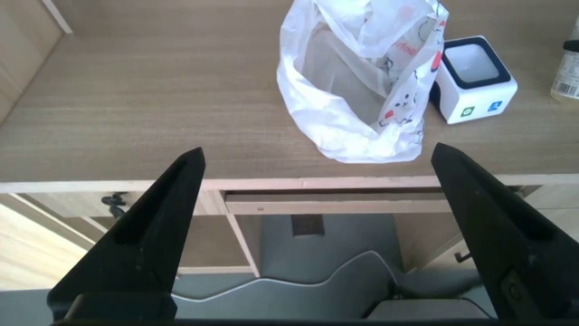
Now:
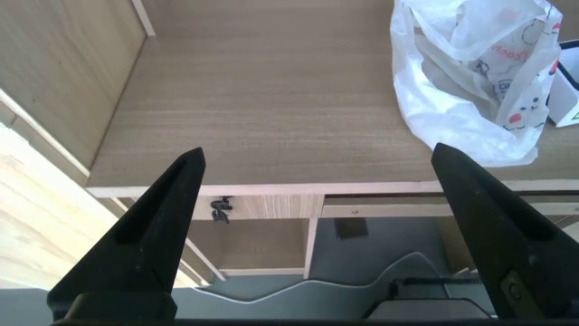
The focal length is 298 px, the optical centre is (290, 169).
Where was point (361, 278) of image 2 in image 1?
[313, 276]
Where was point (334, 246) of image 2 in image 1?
[289, 245]
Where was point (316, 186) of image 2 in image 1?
hidden
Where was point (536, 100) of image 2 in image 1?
[407, 96]
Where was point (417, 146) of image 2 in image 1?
[304, 142]
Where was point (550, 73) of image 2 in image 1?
[432, 70]
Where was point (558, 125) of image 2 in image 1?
[449, 122]
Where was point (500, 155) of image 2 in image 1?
[366, 151]
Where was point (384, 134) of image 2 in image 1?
[274, 131]
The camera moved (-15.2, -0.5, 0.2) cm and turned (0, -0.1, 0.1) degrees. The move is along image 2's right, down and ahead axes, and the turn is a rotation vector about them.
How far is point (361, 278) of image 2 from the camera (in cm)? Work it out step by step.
Match in image 1: (313, 276)
Lens distortion: small
Corrected for the turn = (313, 276) rotated by (0, 0.1, -0.1) degrees = (314, 276)
Shift in x = 314 - 361 = -47 px
Pixels from centre = 314 - 290 = 24 px
Depth = (focal length · move right - pixels from centre · move ahead) / shift = (298 · (-15.2) - 24 · 0.2) / (-47) = (-4529.6 - 4.8) / (-47) = -4534.4 / (-47) = 96.5 cm
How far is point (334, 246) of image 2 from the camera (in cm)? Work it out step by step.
Match in image 1: (289, 245)
Lens distortion: small
Corrected for the turn = (289, 245) rotated by (0, 0.1, -0.1) degrees = (290, 245)
Shift in x = 290 - 334 = -44 px
Pixels from centre = 290 - 290 = 0 px
Depth = (focal length · move right - pixels from centre · move ahead) / shift = (298 · (-15.2) - 0 · 0.2) / (-44) = (-4529.6 - 0) / (-44) = -4529.6 / (-44) = 102.9 cm
